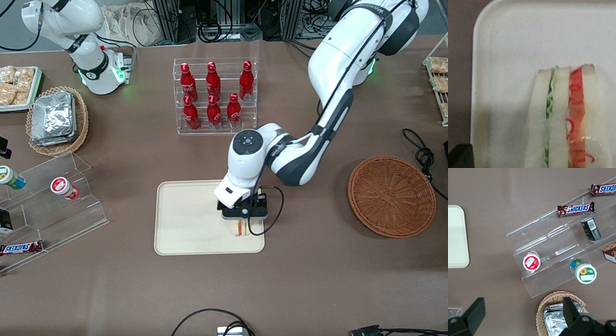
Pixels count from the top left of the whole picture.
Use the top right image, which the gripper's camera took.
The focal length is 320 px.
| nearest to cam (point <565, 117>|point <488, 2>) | Point <565, 117>. |
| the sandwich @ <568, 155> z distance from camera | 20.3cm. |
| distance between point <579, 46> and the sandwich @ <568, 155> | 9.7cm. |
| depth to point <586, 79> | 25.1cm. |
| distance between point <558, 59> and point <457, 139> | 10.5cm. |
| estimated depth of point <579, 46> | 26.2cm. |
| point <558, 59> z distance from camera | 26.5cm. |
